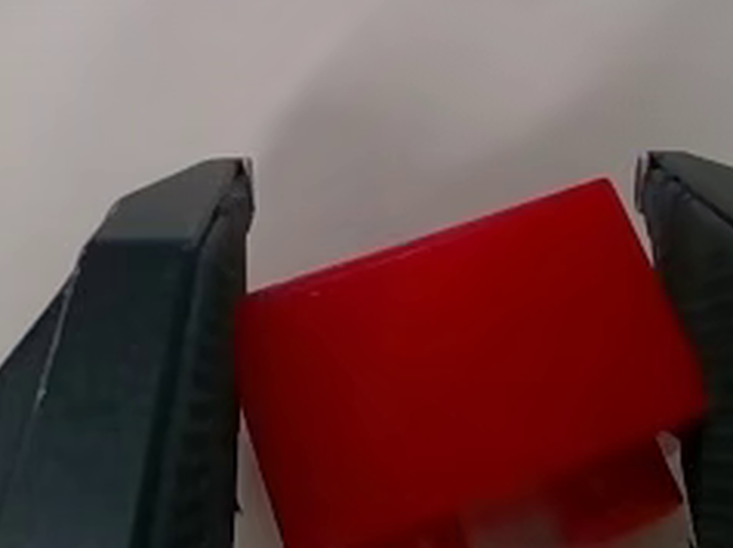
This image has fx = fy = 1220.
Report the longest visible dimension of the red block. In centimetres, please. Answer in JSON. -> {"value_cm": 3.1}
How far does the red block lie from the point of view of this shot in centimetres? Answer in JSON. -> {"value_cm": 8.5}
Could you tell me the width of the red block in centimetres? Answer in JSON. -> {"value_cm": 1.9}
